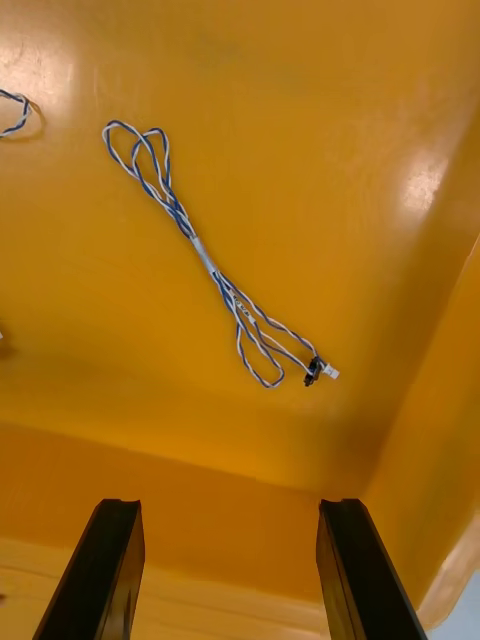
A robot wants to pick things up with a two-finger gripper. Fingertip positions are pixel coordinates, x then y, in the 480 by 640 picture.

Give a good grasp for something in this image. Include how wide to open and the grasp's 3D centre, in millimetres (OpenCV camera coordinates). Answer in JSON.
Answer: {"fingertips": [[298, 399], [320, 333]], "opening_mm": 38, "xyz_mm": [40, 25, 204]}

